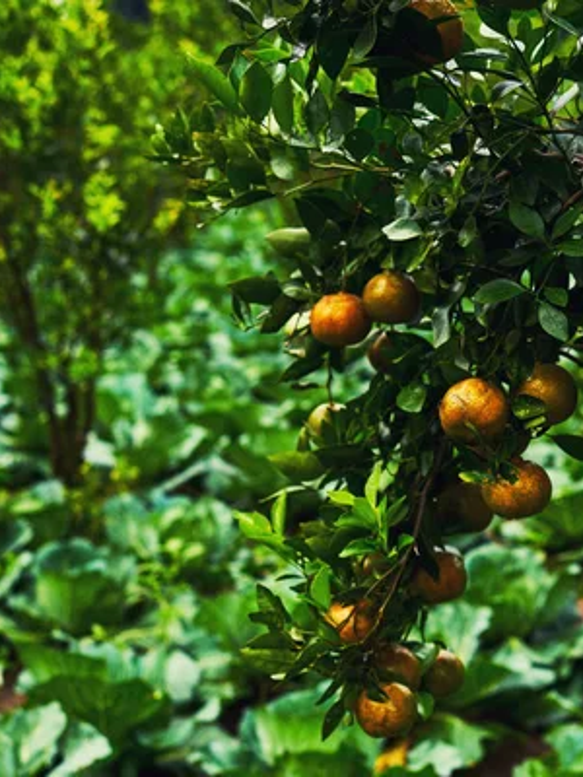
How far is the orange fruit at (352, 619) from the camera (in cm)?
257.1
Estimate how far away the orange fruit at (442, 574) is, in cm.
266.7
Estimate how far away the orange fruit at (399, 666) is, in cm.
259.3
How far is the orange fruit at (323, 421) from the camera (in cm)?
277.8
